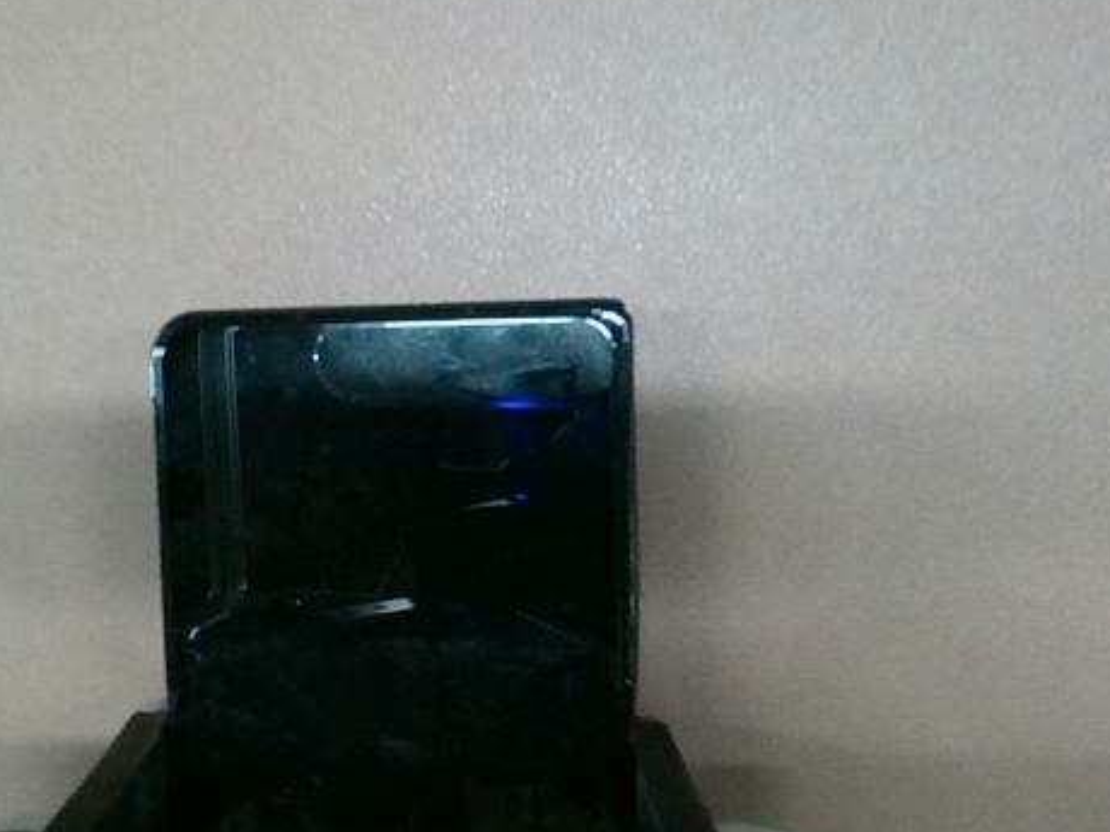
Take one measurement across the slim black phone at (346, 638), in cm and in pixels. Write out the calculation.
True span ≈ 6.6 cm
Edges: (167, 642), (635, 633)
Span in pixels = √((635 - 167)² + (642 - 633)²) = 468 px
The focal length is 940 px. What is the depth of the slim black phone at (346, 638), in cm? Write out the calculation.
Depth = focal length · true span / span in pixels = 940 · 6.6 / 468 = 13.3 cm
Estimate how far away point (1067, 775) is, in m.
0.142
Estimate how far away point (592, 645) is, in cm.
12.6
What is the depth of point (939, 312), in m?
0.139
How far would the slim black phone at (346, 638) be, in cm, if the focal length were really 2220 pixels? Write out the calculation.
Depth = focal length · true span / span in pixels = 2220 · 6.6 / 468 = 31.3 cm
